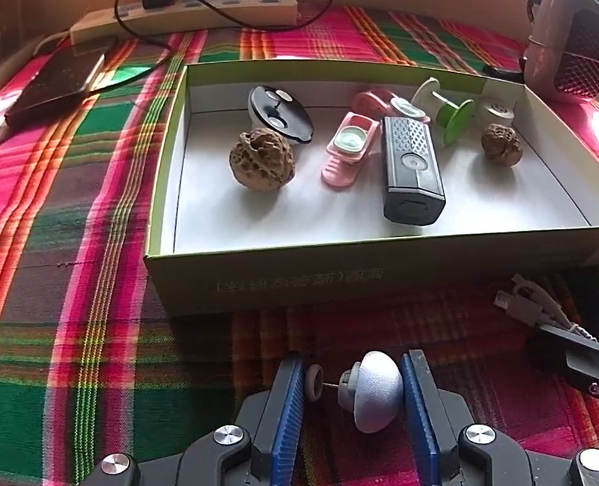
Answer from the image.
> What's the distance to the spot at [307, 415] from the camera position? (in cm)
About 12 centimetres.
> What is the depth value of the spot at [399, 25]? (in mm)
Around 418 millimetres.
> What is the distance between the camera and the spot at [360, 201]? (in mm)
Roughly 185 millimetres.
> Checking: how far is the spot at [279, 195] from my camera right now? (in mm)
183 millimetres from the camera.
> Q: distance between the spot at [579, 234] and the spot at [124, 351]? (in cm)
Straight line: 20 centimetres.
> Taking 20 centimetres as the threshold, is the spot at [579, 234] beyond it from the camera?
no
